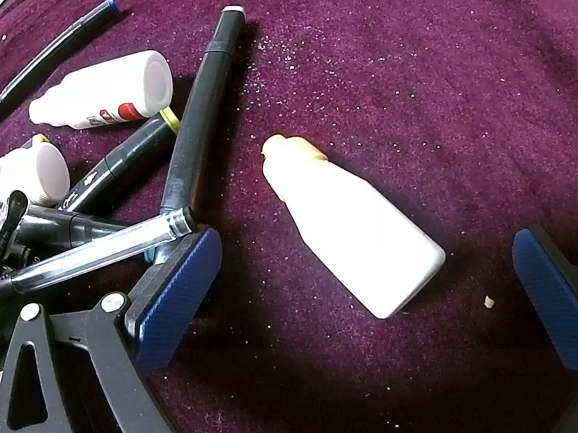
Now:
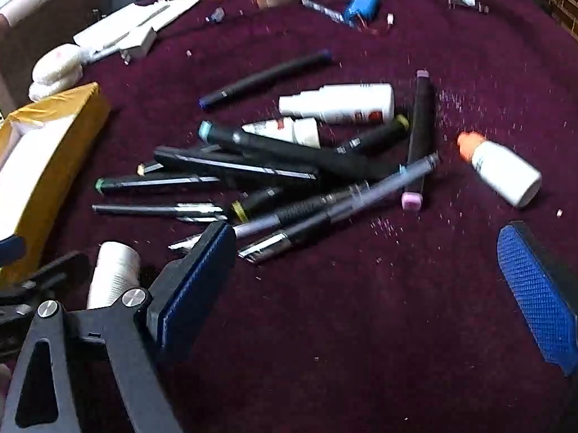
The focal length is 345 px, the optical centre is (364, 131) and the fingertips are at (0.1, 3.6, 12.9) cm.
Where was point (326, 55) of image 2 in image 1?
[110, 6]
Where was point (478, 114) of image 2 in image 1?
[325, 75]
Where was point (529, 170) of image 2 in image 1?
[408, 227]
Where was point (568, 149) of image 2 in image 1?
[508, 136]
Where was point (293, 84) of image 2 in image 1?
[72, 61]
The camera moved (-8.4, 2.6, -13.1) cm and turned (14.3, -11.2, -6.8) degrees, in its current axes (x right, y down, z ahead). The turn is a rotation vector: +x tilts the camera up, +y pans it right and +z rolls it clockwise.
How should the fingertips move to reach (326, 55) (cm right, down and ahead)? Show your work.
In image 1: (110, 6)
Lens distortion: too large to triangulate
Estimated depth ≈ 35.4 cm
Right of the camera ≈ -4.0 cm
Down from the camera ≈ -8.0 cm
Offset = (right, down, depth) - fingertips = (-4.0, -8.0, 35.4) - (0.1, 3.6, 12.9) = (-4.1, -11.6, 22.5) cm
Between the fingers? no
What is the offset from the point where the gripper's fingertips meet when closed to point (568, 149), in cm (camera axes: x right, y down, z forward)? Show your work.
In image 1: (508, 136)
Lens distortion: large, but it mostly cancels out here
With the camera's turn undone = (508, 136) rotated by (-14.3, 11.2, 6.8) degrees = (597, 255)
Disparity in y = 255 - 149 = 106 px
Pixels from centre = 255 - 131 = 124 px
Depth = (focal length × move down - pixels from centre × move ahead) / disparity = (345 × 2.6 - 124 × (-13.1)) / 106 = (897 - (-1624.4)) / 106 = 2521.4 / 106 = 23.8 cm
Right of the camera ≈ 16.1 cm
Down from the camera ≈ 1.4 cm
Offset = (right, down, depth) - fingertips = (16.1, 1.4, 23.8) - (0.1, 3.6, 12.9) = (16.0, -2.2, 10.9) cm
Between the fingers? no
